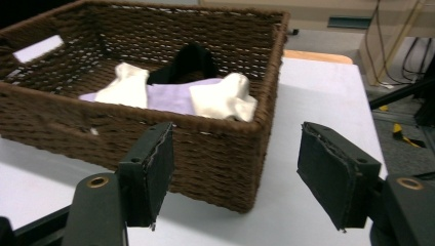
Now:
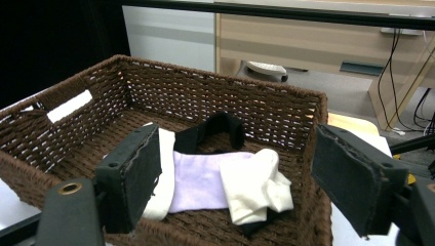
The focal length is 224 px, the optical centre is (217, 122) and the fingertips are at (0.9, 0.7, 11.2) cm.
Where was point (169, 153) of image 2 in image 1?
[142, 86]
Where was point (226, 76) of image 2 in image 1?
[193, 6]
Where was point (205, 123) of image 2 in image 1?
[176, 57]
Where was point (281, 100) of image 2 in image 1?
[248, 25]
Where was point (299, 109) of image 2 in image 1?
[265, 32]
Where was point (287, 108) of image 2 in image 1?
[255, 33]
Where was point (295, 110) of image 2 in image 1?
[263, 34]
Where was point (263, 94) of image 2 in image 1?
[230, 21]
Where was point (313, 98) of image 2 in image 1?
[277, 18]
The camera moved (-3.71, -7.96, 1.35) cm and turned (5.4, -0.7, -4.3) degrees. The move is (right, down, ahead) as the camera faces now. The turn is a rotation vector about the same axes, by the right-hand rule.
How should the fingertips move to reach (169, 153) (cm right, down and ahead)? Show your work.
Match in image 1: (142, 86)
Lens distortion: small
Corrected for the turn = (142, 86) rotated by (-5.4, 0.7, 4.3) degrees = (148, 102)
Shift in y = 102 - 153 = -51 px
Pixels from centre = 102 - 122 = -20 px
Depth = (focal length × move down - pixels from centre × move ahead) / shift = (224 × (-7.96) - (-20) × 1.35) / (-51) = (-1783.04 - (-27)) / (-51) = -1756.04 / (-51) = 34.4 cm
Right of the camera = (x - centre x) × depth / focal length = (169 - 217) × 34.4 / 224 = -7.4 cm
Down from the camera = (y - centre y) × depth / focal length = (153 - 122) × 34.4 / 224 = 4.8 cm
Offset = (right, down, depth) - fingertips = (-7.4, 4.8, 34.4) - (0.9, 0.7, 11.2) = (-8.3, 4.1, 23.2) cm
Would the fingertips close on that exact spot? no
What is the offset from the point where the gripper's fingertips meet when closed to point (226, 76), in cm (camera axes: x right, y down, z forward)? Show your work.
Match in image 1: (193, 6)
Lens distortion: small
Corrected for the turn = (193, 6) rotated by (-5.4, 0.7, 4.3) degrees = (204, 30)
Shift in y = 30 - 76 = -46 px
Pixels from centre = 30 - 122 = -92 px
Depth = (focal length × move down - pixels from centre × move ahead) / shift = (224 × (-7.96) - (-92) × 1.35) / (-46) = (-1783.04 - (-124.2)) / (-46) = -1658.84 / (-46) = 36.1 cm
Right of the camera = (x - centre x) × depth / focal length = (226 - 217) × 36.1 / 224 = 1.5 cm
Down from the camera = (y - centre y) × depth / focal length = (76 - 122) × 36.1 / 224 = -7.4 cm
Offset = (right, down, depth) - fingertips = (1.5, -7.4, 36.1) - (0.9, 0.7, 11.2) = (0.6, -8.1, 24.9) cm
Would the fingertips close on that exact spot? no
